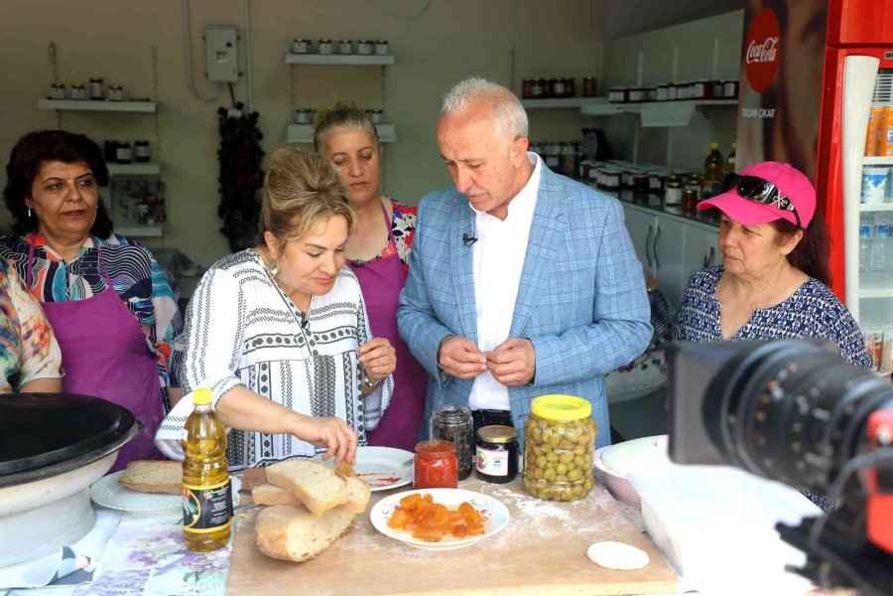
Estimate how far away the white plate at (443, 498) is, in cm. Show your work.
Edge pixels: (369, 519), (510, 519)
True size ≈ 29.0 cm
Apparent size = 510 − 369 = 141 px
Focal length ≈ 880 px
Distance from the camera = focal length × true size ÷ apparent size = 880 × 29.0 ÷ 141 = 181.0 cm
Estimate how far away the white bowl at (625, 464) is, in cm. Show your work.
Edge pixels: (594, 462), (669, 462)
True size ≈ 16.6 cm
Apparent size = 669 − 594 = 75 px
Distance from the camera = focal length × true size ÷ apparent size = 880 × 16.6 ÷ 75 = 194.8 cm
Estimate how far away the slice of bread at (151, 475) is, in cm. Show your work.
Edge pixels: (120, 475), (182, 479)
True size ≈ 14.1 cm
Apparent size = √((182 − 120)² + (479 − 475)²) = 62 px
Distance from the camera = focal length × true size ÷ apparent size = 880 × 14.1 ÷ 62 = 200.1 cm
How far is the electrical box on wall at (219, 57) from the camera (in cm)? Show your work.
Edge pixels: (221, 25), (223, 82)
True size ≈ 40.0 cm
Apparent size = √((223 − 221)² + (82 − 25)²) = 57 px
Distance from the camera = focal length × true size ÷ apparent size = 880 × 40.0 ÷ 57 = 617.5 cm
